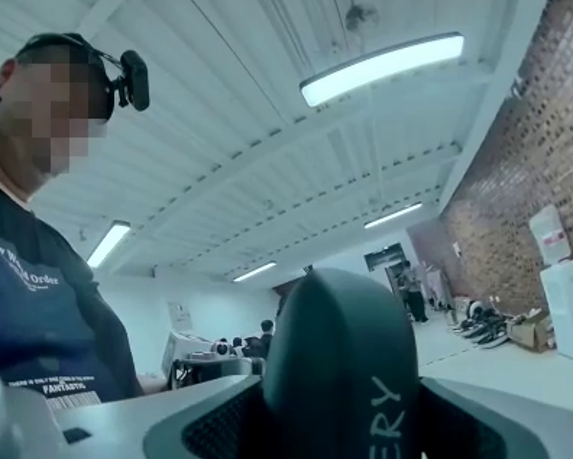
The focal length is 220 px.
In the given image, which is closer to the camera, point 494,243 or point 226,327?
point 494,243

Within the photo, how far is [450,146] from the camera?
2779 mm

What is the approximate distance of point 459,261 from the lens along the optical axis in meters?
3.85

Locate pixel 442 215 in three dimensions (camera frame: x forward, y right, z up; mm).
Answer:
(4232, 3467, 474)

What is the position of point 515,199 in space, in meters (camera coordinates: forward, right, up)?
(1.662, 2.482, 0.500)

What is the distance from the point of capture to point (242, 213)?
350.0cm

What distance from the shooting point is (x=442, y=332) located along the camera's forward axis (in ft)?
10.66

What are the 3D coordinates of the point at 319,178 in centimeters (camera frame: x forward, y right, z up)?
(313.1, 44.5, 72.7)

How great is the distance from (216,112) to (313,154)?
120.9cm

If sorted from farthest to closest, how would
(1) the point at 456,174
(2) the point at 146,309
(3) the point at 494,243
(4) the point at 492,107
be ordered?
(2) the point at 146,309, (1) the point at 456,174, (3) the point at 494,243, (4) the point at 492,107

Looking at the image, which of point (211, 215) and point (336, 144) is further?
point (211, 215)

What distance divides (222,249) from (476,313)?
516.6 centimetres

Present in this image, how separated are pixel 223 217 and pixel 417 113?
2981 mm

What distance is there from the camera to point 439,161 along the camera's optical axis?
111.60 inches

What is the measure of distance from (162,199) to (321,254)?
12.034 feet

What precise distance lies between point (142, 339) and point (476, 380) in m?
4.88

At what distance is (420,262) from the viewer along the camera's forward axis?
5483mm

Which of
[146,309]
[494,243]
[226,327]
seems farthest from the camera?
[226,327]

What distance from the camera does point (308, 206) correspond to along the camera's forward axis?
11.817ft

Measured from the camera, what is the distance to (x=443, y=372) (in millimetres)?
1768

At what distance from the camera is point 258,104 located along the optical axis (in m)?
1.90

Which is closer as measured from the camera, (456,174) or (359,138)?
(359,138)

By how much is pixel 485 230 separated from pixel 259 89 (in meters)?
3.45
